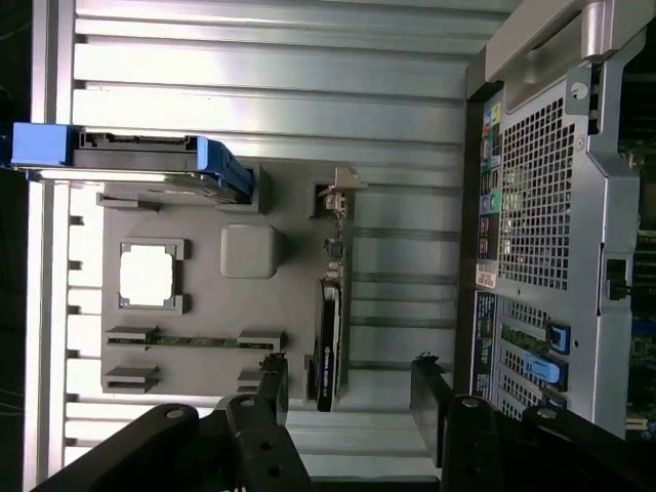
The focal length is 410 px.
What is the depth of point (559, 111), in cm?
23.4
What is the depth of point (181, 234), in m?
0.35
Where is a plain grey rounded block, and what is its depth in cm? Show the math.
Position in the image: (249, 246)
Edges: (220, 251), (276, 251)
Apparent size = 276 - 220 = 56 px
Physical size ~ 2.9 cm
Depth = focal length * physical size / apparent size = 410 * 2.9 / 56 = 21.2 cm
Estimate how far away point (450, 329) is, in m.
0.36
